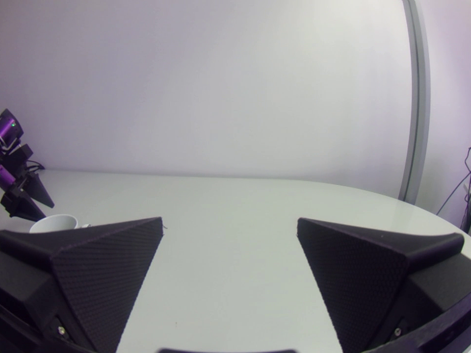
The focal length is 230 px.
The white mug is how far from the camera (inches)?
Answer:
Roughly 10 inches.
